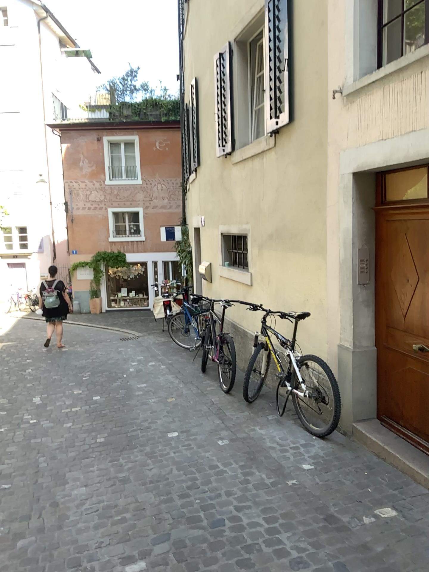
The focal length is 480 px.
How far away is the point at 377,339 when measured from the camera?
3.77 metres

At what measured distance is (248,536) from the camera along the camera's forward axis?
8.55 ft

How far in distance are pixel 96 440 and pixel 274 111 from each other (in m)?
3.57

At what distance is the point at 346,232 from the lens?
3.67 meters

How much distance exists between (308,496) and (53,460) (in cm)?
206

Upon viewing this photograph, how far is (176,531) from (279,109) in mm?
3798

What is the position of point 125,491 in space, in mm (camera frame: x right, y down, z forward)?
(-613, 1408, 3238)

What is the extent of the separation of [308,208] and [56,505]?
3081mm

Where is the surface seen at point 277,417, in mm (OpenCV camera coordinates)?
(577, 1250, 4461)

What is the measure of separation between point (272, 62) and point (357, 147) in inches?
73.9

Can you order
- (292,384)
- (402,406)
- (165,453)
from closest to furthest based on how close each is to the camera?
(402,406), (165,453), (292,384)

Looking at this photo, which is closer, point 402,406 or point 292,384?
point 402,406

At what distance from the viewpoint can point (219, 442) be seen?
395cm

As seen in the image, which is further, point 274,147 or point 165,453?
point 274,147

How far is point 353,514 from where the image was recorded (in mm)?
2742

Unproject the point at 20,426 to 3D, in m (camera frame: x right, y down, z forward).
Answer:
(-1.89, 1.38, 4.61)

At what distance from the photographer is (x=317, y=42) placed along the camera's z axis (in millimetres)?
4090

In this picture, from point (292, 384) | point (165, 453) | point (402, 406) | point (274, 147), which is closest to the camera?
point (402, 406)

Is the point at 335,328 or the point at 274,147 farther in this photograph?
the point at 274,147

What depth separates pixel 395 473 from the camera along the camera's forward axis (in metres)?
3.15

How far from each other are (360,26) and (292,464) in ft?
10.7

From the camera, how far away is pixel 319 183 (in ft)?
13.4

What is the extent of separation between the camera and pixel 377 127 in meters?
3.20
